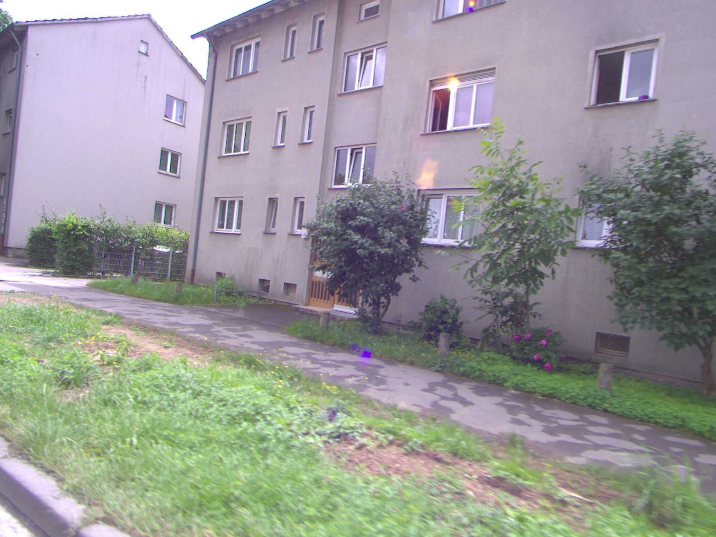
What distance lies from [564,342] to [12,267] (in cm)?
1920

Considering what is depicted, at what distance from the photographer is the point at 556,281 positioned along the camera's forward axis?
7.08 metres

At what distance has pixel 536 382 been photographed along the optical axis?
19.8 ft

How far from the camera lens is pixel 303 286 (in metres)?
12.9

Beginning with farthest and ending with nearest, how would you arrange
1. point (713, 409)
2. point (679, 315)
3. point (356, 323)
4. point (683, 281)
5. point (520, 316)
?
1. point (356, 323)
2. point (520, 316)
3. point (679, 315)
4. point (713, 409)
5. point (683, 281)

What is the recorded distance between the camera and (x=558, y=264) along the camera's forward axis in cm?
703

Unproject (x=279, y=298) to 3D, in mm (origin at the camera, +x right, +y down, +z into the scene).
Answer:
(-2354, 884, 13525)

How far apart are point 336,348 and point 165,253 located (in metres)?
13.3

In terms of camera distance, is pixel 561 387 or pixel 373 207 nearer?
pixel 561 387

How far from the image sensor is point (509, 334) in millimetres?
7697

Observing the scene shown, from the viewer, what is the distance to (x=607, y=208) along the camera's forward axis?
283 inches

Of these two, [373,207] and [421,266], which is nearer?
[373,207]

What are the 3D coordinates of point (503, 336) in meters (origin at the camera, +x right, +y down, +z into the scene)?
(2.47, 1.12, 7.38)

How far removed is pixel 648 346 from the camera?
24.4ft

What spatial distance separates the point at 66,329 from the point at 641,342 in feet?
30.0

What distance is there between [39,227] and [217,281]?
8.54 metres

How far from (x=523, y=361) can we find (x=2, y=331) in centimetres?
767

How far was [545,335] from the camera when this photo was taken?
23.2 ft

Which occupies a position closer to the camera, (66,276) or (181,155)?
(66,276)

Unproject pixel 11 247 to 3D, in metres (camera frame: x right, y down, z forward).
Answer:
(-14.64, -0.85, 19.41)

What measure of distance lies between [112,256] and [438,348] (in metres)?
14.0

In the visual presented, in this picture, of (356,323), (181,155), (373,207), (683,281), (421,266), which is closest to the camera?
(683,281)

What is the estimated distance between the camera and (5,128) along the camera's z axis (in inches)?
834
